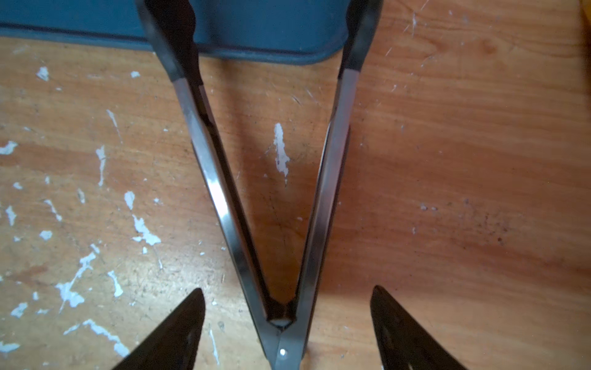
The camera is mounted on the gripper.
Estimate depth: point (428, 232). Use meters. 0.128 m.
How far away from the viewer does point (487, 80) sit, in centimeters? 12.6 cm.
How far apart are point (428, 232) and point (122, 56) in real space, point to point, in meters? 0.205 m.
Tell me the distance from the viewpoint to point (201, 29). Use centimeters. 11.6 cm.
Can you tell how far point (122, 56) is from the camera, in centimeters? 11.8 cm.
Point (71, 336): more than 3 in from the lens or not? Yes.
